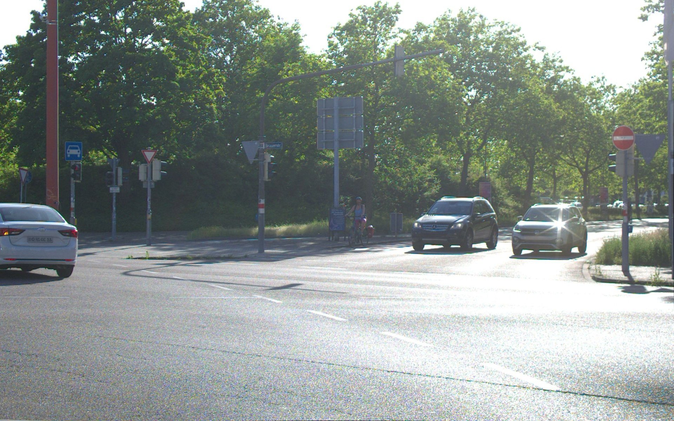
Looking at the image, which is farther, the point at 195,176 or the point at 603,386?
the point at 195,176

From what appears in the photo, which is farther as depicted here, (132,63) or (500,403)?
(132,63)

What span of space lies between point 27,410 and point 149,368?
203 cm

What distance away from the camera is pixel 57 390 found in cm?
896

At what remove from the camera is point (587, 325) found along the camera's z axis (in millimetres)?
14225

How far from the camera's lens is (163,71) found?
55.2m

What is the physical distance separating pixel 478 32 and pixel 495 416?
221 ft

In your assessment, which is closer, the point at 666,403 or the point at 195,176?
the point at 666,403

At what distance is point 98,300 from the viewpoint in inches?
666

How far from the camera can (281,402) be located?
853 cm

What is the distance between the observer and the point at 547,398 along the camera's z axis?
8708mm

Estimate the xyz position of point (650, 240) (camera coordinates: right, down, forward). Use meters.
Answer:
(8.47, 0.90, 32.29)

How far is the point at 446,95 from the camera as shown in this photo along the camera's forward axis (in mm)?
58911

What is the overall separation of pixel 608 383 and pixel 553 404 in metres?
1.11

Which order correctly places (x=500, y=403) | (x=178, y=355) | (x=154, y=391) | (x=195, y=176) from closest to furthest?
(x=500, y=403)
(x=154, y=391)
(x=178, y=355)
(x=195, y=176)

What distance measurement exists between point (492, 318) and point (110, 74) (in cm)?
4520

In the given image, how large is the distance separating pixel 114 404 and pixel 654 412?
3.72 meters

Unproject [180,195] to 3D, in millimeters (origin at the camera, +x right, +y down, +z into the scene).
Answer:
(-7932, -547, 61708)

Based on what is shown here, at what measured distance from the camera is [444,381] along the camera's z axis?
9306mm

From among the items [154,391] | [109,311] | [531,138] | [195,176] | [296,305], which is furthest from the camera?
[531,138]

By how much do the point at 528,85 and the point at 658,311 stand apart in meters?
58.0

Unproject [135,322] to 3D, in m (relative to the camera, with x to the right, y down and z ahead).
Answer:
(-2.26, 1.31, 13.67)

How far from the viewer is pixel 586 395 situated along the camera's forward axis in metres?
8.92
